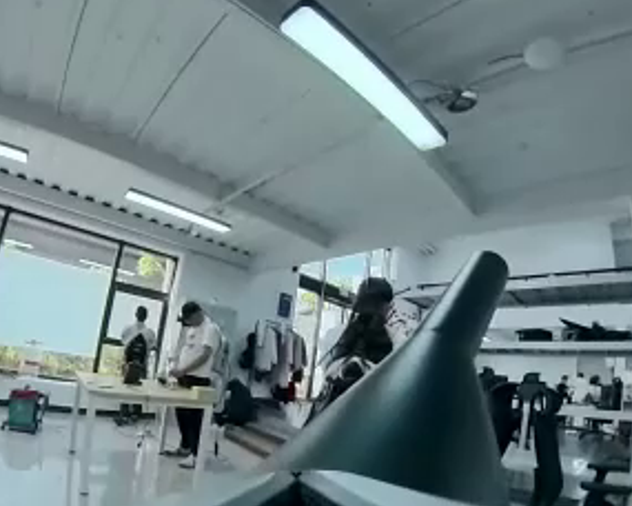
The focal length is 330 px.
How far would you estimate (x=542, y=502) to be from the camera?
1.091 m

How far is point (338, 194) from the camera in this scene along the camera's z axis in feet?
10.345

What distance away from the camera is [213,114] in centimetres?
222.5

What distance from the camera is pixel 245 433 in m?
3.522

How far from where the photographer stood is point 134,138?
8.149ft

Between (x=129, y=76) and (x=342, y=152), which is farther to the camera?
(x=342, y=152)

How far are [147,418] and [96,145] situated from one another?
10.331 ft

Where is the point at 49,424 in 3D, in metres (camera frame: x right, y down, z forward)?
(-2.593, 1.624, 2.399)

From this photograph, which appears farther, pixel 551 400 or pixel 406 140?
pixel 406 140

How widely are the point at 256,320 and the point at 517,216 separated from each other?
11.998ft

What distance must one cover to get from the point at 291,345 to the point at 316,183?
281.9cm

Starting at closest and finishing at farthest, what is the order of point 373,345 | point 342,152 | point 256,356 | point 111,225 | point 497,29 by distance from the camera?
point 373,345 → point 497,29 → point 342,152 → point 111,225 → point 256,356

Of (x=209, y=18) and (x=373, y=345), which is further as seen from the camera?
(x=209, y=18)

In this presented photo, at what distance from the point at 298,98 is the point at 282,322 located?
11.801ft

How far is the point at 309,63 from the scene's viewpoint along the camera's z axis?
165.2cm

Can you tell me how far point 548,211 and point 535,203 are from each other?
0.438 ft

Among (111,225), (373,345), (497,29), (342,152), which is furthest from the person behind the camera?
(111,225)

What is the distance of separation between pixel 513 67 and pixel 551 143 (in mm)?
757

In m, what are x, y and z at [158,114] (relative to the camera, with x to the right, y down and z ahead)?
(-1.109, -1.031, 2.212)

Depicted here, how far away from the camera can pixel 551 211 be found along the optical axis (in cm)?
242.6

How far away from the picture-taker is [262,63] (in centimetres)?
180.3

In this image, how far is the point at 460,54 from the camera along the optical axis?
158.0 cm

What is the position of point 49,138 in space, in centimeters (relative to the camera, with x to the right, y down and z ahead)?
(-205.0, -97.1, 214.4)
